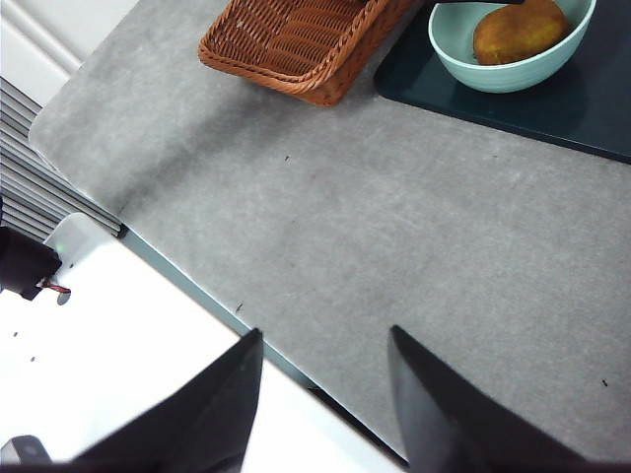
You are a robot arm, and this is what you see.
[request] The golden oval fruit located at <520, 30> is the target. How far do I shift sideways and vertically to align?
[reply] 0.150 m right and 0.095 m up
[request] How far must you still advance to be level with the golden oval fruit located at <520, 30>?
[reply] approx. 0.271 m
